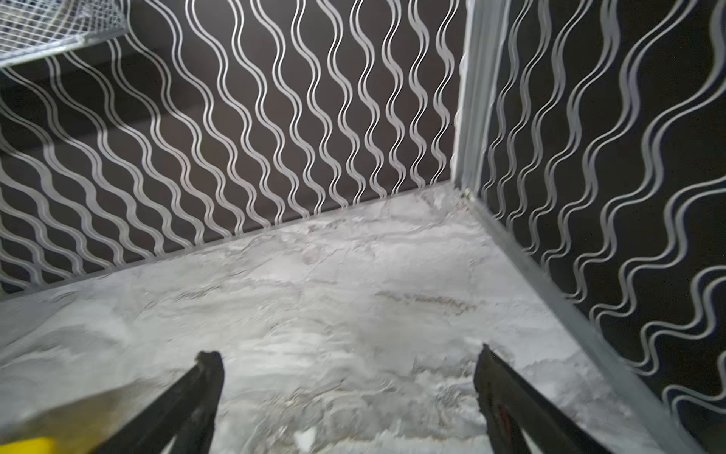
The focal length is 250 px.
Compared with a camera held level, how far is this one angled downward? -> about 42 degrees
